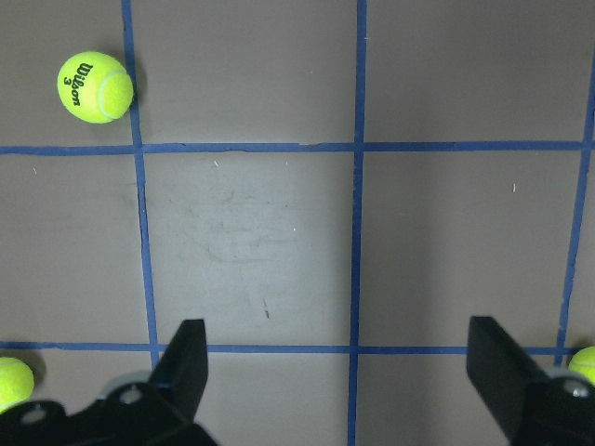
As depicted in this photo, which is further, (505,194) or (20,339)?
(20,339)

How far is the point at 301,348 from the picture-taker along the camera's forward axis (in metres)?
0.51

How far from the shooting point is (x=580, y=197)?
465 mm

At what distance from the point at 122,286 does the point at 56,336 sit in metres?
0.11

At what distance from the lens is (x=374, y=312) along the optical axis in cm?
50.1

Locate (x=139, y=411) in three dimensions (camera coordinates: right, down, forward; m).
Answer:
(-0.036, 0.041, 0.094)

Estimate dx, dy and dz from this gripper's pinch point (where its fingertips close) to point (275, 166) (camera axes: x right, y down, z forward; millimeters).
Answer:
(-43, -98, 309)

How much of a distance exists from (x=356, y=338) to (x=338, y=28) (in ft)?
1.12

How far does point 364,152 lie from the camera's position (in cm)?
46.2

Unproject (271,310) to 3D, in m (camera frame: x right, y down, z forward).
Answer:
(-0.040, 0.104, 0.504)

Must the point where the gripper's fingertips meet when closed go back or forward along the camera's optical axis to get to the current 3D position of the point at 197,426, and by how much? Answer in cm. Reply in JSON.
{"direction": "back", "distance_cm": 7.9}

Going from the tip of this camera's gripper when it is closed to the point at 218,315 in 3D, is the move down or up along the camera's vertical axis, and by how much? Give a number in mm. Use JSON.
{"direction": "down", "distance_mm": 71}

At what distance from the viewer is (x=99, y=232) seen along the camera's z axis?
49.0cm

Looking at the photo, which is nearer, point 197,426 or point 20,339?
point 197,426

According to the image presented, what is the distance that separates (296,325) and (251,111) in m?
0.25

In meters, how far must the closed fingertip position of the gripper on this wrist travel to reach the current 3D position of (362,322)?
0.36

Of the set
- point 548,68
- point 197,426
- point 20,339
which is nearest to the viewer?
point 197,426

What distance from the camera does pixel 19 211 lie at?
48.7 centimetres

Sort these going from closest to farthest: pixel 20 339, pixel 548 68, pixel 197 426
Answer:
pixel 197 426 → pixel 548 68 → pixel 20 339

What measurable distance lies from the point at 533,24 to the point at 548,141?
118 mm

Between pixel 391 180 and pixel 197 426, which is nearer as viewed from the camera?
pixel 197 426

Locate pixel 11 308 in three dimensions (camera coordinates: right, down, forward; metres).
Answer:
(-0.348, 0.104, 0.513)

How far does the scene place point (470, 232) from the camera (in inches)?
18.79

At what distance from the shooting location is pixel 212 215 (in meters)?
0.48

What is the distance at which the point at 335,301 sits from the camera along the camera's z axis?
0.50 meters

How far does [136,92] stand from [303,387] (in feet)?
1.26

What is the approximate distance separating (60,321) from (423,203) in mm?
443
